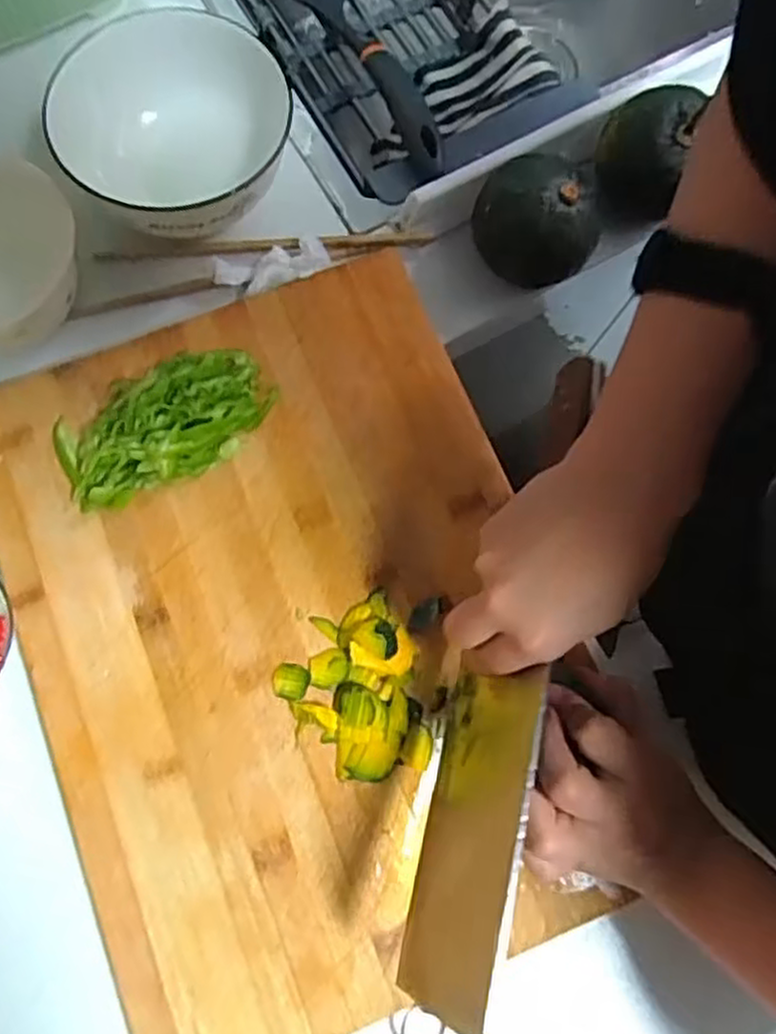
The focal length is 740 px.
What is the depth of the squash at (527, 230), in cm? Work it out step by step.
Edges: (537, 152), (536, 291)
Actual size ≈ 9.2 cm
Size in pixels = √((537 - 536)² + (291 - 152)²) = 139 px
Depth = focal length · actual size / size in pixels = 740 · 9.2 / 139 = 49.0 cm
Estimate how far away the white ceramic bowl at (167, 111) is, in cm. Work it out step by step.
Edges: (42, 124), (291, 124)
Actual size ≈ 16.6 cm
Size in pixels = 291 - 42 = 249 px
Depth = focal length · actual size / size in pixels = 740 · 16.6 / 249 = 49.3 cm
